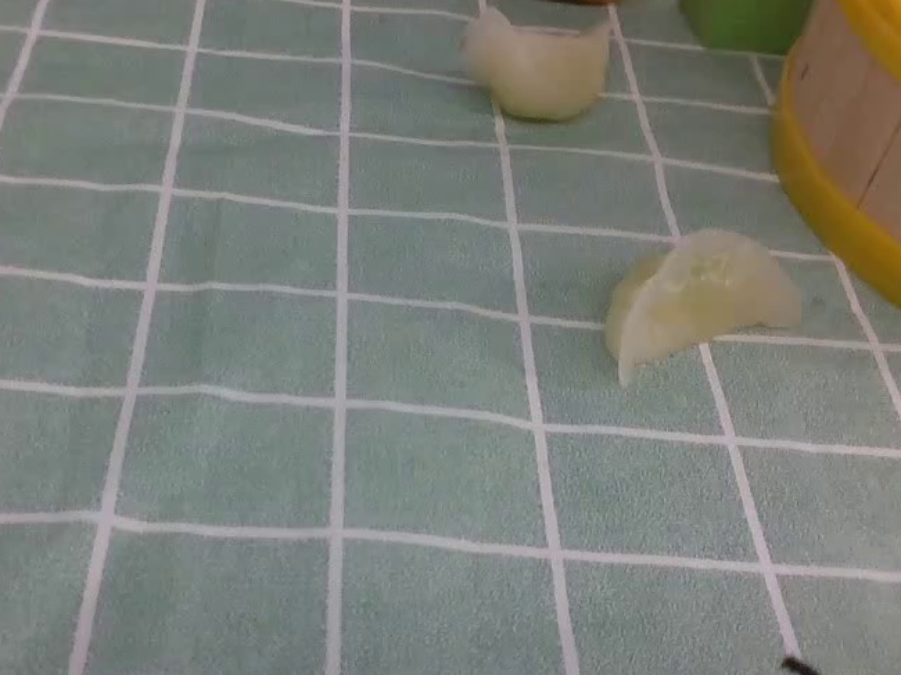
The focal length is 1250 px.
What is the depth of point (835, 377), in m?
0.327
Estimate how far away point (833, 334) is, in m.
0.340
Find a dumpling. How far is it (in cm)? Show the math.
Position in the image: (702, 302)
Edge pixels: (675, 245), (710, 342)
Size in the image = √((710 − 675)² + (342 − 245)²) = 103 px
True size ≈ 2.8 cm
Distance from the camera = focal length × true size ÷ size in the image = 1250 × 2.8 ÷ 103 = 34.0 cm
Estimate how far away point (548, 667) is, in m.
0.250
